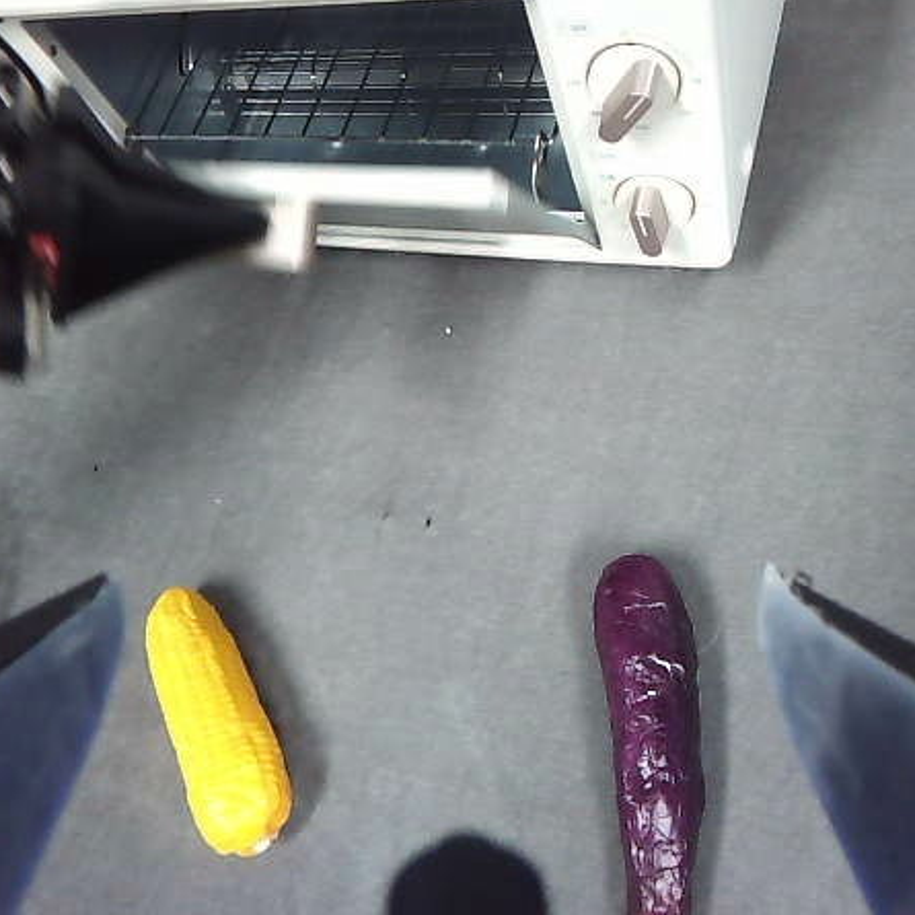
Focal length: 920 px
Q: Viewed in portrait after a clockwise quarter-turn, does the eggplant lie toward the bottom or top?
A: Bottom
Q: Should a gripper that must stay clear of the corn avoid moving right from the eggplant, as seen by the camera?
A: No
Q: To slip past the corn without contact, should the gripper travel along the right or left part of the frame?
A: Right
